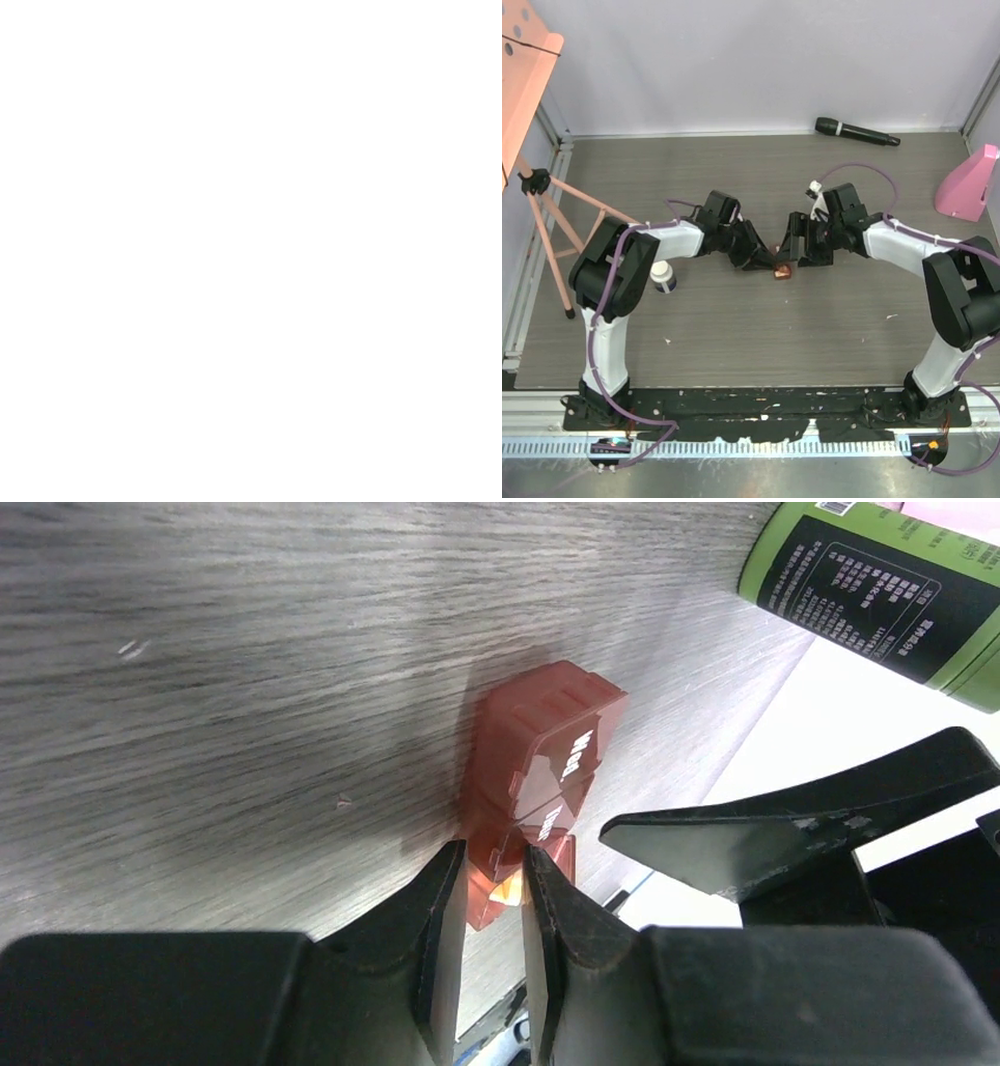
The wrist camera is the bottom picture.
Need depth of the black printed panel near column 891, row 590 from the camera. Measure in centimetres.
18.5cm.

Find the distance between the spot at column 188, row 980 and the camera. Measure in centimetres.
Maybe 3.2cm.

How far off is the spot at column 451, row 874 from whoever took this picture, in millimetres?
Estimated at 110mm.

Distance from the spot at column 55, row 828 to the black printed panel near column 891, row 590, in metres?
Around 0.247m, point to point.

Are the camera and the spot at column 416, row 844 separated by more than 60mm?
Yes

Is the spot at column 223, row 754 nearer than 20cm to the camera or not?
Yes

